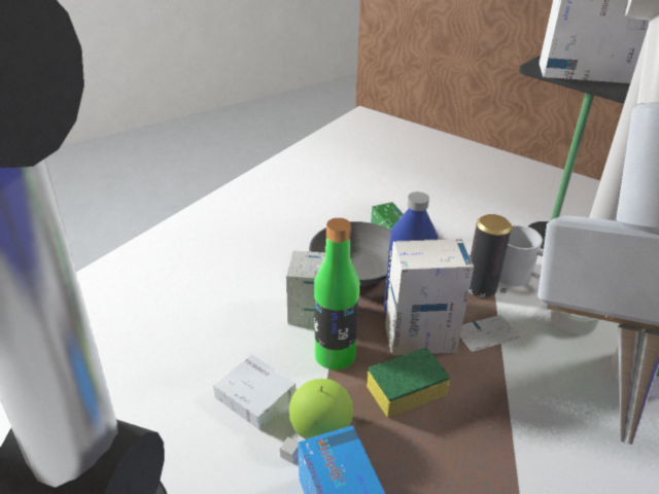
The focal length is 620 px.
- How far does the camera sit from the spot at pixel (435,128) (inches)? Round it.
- That's 59 inches.
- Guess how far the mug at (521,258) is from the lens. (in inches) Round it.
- About 39 inches.
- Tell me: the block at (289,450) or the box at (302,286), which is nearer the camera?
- It's the block.
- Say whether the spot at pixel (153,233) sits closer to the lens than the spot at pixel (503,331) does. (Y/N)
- N
